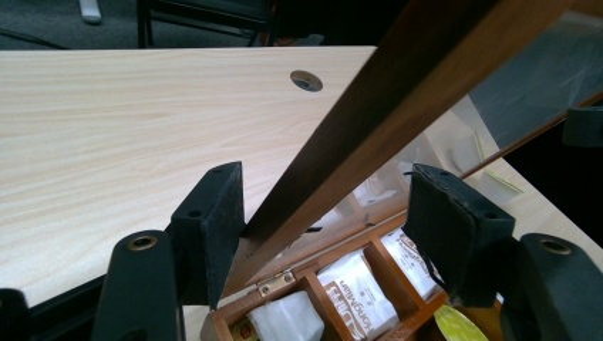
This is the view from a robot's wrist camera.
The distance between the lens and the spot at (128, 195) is 24.5cm.
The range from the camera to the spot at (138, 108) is 30.5cm.
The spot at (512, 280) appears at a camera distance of 6.7cm.
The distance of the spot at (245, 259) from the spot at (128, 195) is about 19.0cm.
